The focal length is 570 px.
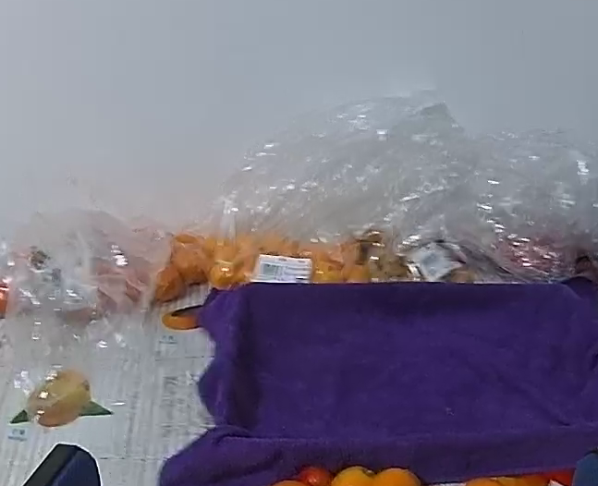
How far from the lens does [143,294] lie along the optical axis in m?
0.517

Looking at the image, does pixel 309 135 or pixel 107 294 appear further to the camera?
pixel 309 135

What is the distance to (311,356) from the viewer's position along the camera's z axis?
0.491m

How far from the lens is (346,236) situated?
0.617 m

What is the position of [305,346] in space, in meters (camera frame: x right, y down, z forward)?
(0.005, 0.092, 0.504)

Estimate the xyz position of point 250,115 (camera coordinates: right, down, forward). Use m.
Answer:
(-0.056, -0.144, 0.630)

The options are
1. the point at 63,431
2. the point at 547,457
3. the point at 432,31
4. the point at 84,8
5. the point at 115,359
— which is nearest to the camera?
the point at 547,457

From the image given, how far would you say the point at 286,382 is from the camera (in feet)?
1.505

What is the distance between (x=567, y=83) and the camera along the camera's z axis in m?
0.652

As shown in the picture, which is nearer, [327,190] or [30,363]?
[30,363]

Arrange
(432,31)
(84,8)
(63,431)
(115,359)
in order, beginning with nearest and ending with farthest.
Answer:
(63,431) < (115,359) < (84,8) < (432,31)

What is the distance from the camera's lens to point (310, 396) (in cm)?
44.2

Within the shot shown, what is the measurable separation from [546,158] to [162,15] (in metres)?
0.426

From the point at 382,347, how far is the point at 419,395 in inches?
2.79

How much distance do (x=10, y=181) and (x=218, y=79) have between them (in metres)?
0.279

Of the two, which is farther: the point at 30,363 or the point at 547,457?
the point at 30,363

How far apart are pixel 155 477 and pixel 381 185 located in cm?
39.3

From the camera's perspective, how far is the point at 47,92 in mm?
587

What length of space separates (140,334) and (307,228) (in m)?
0.210

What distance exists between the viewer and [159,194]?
0.655 meters

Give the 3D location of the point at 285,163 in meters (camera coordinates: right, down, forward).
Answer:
(-0.015, -0.086, 0.611)

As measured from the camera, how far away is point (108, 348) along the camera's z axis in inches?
19.77

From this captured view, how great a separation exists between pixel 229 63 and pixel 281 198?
16.1 cm
